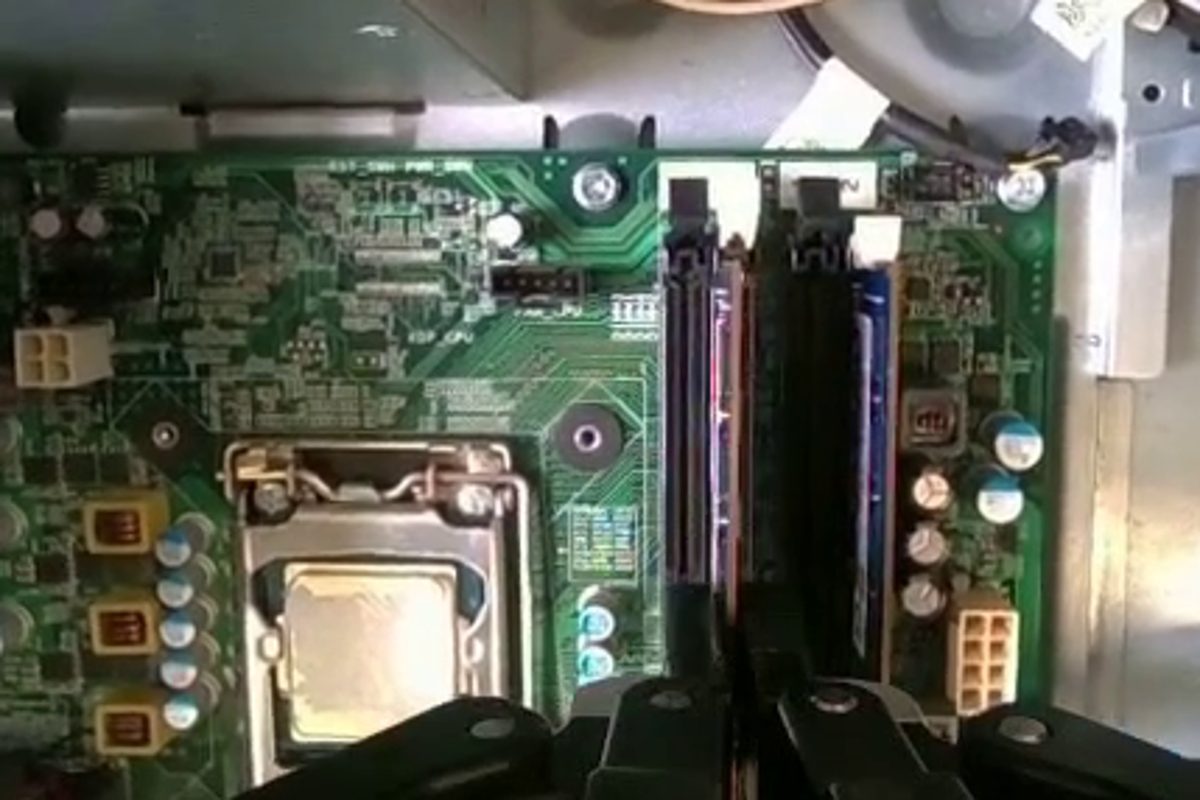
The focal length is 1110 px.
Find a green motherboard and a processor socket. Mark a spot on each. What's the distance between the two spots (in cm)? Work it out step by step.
Green motherboard: at (68, 395), depth ≈ 19.5 cm
Processor socket: at (384, 591), depth ≈ 19.2 cm
Gap across the image ≈ 6.6 cm
Depth gap = 19.5 − 19.2 = 0.3 cm
Straight-line distance = √(gap across the image² + depth gap²) = √(6.6² + 0.3²) = 6.6 cm
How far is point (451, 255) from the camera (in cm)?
19.1
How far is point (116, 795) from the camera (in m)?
0.20
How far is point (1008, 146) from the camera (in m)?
0.19
